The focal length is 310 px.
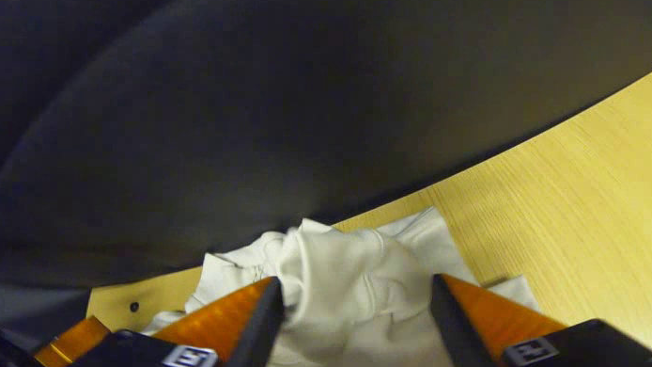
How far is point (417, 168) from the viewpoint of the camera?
0.761ft

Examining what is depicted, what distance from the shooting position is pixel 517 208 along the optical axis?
0.704ft

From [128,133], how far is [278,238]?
0.184 meters

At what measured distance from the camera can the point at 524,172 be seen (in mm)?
230

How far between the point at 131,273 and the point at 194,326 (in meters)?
0.335

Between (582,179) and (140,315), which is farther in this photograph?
(140,315)

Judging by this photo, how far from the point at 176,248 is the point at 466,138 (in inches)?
11.22

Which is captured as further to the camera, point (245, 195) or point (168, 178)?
point (245, 195)

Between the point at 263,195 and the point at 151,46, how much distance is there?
5.45 inches

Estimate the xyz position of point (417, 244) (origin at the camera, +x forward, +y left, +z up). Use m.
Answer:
(0.238, -0.075, -0.058)

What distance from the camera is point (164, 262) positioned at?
0.984 ft

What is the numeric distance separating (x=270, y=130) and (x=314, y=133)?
2.6 cm

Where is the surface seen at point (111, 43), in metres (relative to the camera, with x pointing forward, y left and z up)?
(0.087, 0.090, 0.060)

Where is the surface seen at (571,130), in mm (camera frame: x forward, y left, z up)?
(221, -243, 52)

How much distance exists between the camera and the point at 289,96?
14.0 cm

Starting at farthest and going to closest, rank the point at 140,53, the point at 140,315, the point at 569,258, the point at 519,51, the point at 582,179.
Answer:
1. the point at 140,315
2. the point at 582,179
3. the point at 569,258
4. the point at 519,51
5. the point at 140,53

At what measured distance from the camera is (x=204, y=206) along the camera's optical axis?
207 millimetres

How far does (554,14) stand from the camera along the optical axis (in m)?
0.118

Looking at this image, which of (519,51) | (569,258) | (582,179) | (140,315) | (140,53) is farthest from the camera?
(140,315)

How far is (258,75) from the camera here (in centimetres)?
12.5

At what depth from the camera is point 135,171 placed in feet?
0.514

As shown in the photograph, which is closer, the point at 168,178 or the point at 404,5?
the point at 404,5

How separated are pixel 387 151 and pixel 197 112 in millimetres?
125
